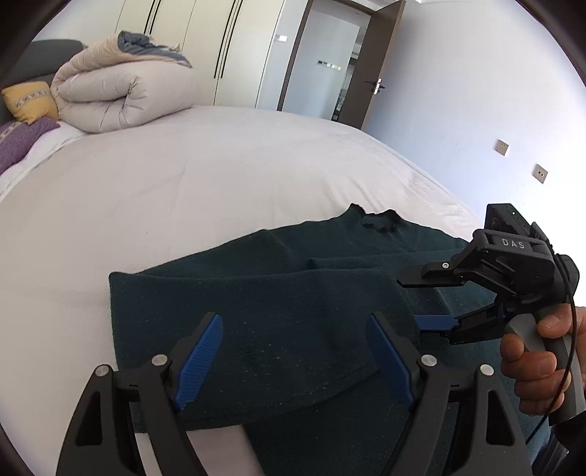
Which is the far one, the white bed seen at x=219, y=175 or the open door seen at x=376, y=68?
Options: the open door | the white bed
the open door
The dark green sweater seen at x=264, y=311 or the spot at pixel x=378, y=84, farther from camera?
Options: the dark green sweater seen at x=264, y=311 | the spot at pixel x=378, y=84
the spot at pixel x=378, y=84
Relative to the camera, is the spot at pixel x=312, y=88 nearer than the spot at pixel x=325, y=242?
Options: Yes | No
No
